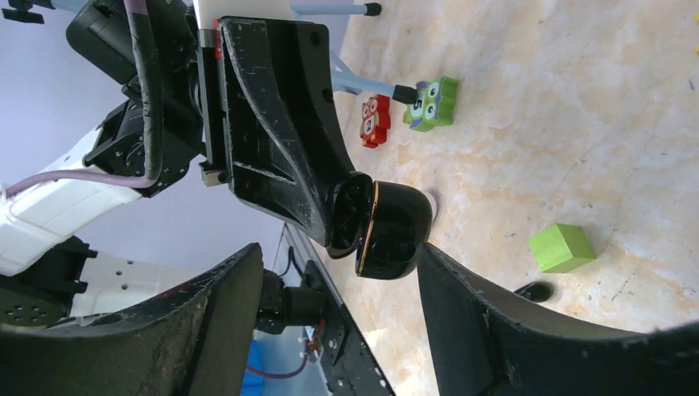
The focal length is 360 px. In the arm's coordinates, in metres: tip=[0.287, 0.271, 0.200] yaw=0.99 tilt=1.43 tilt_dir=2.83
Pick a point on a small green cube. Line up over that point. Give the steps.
Small green cube: pixel (559, 245)
Where the gripper would land: (404, 258)
Offset right in the image ≈ -0.004 m
Offset up in the image ≈ 0.024 m
Image right, in the arm's axes = (cos(yaw), sin(yaw)) = (cos(0.99), sin(0.99)) = (0.549, 0.836)
Image up, in the arm's axes = (-sin(yaw), cos(yaw)) = (-0.836, 0.549)
Move = offset right · image right + offset up · image up = -0.004 · (0.549, 0.836) + 0.024 · (-0.836, 0.549) = (-0.022, 0.010) m
New position = tip + move = (0.287, 0.271) + (-0.022, 0.010) = (0.265, 0.281) m
Length of the move = √((-0.022)² + 0.010²) = 0.024 m
Lined up before moving (within 0.02 m)? 0.024 ≥ 0.02, so no
